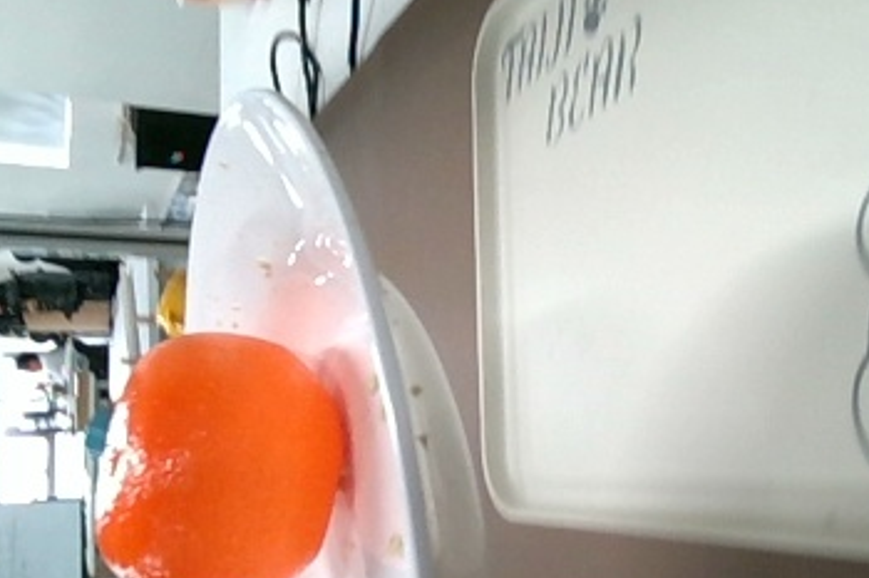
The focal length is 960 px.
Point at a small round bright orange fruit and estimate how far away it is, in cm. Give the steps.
Location: (224, 445)
Opposite edges: (110, 443), (334, 496)
Span in pixels = √((334 − 110)² + (496 − 443)²) = 230 px
Actual span ≈ 5.1 cm
Distance = focal length × actual span ÷ span in pixels = 960 × 5.1 ÷ 230 = 21.3 cm
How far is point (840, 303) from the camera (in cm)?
28.6
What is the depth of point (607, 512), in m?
0.406
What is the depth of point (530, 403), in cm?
47.3
